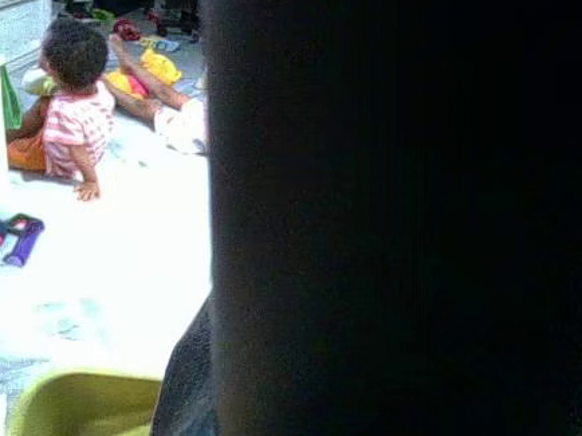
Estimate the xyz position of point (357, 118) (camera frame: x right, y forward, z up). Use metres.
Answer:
(0.007, 0.058, 0.010)

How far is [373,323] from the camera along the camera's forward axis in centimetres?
6.3

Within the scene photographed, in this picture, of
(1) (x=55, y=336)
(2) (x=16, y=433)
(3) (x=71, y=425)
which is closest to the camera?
(2) (x=16, y=433)

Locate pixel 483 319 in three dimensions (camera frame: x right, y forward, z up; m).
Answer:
(0.021, 0.062, -0.011)

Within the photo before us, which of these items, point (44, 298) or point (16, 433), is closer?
point (16, 433)

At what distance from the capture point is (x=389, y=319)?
6.3 cm

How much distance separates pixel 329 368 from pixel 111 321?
114.2 centimetres

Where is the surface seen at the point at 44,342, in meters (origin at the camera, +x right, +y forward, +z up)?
(-0.478, 1.041, -0.242)

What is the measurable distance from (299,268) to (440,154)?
0.020 meters

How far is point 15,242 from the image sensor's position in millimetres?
1241

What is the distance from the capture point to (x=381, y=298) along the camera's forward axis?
0.205ft

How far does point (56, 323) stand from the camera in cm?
108.5

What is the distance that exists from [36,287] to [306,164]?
123.4cm

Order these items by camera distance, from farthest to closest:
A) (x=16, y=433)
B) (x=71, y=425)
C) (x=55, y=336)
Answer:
(x=55, y=336), (x=71, y=425), (x=16, y=433)

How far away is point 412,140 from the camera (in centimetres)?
5.8

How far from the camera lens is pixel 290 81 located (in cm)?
5.8

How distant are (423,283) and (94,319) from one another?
45.49 inches

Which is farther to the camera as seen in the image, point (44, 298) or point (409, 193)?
point (44, 298)

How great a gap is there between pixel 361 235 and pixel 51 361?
1089 mm

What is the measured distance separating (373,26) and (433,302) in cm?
3.1

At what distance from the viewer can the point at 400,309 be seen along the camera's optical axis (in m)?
0.063

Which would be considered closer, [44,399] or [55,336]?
[44,399]

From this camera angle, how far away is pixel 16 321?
3.504ft
